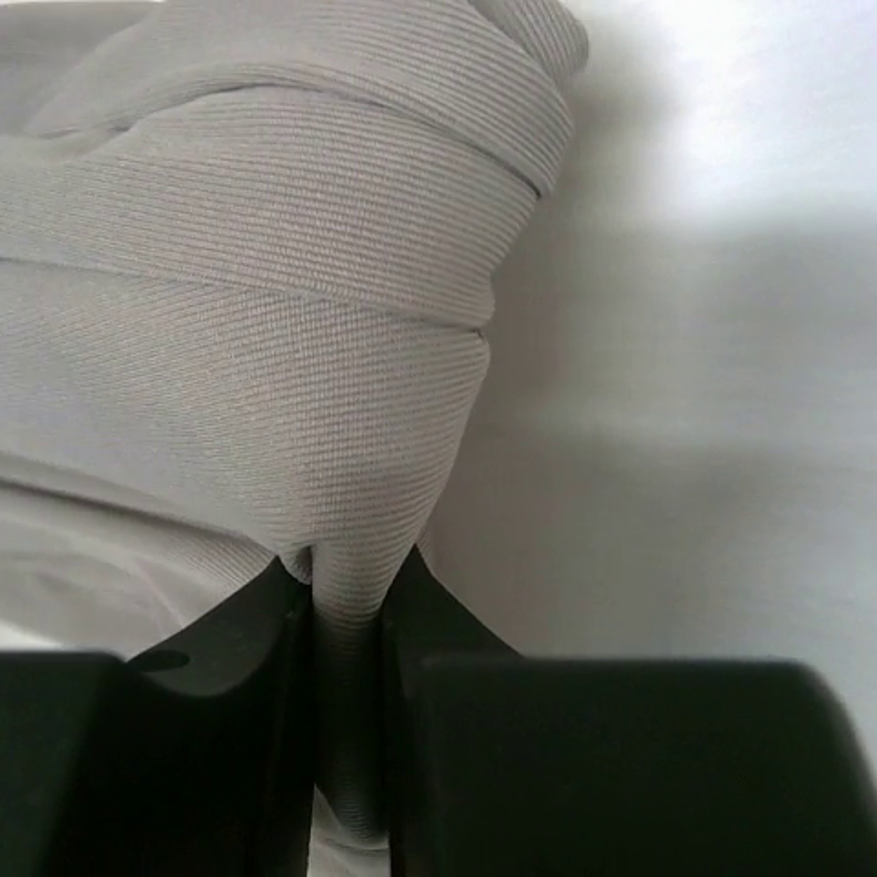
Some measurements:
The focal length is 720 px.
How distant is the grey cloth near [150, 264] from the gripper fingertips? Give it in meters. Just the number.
0.065
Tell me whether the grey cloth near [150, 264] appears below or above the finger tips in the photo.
above
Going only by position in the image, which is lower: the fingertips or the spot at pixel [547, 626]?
the spot at pixel [547, 626]
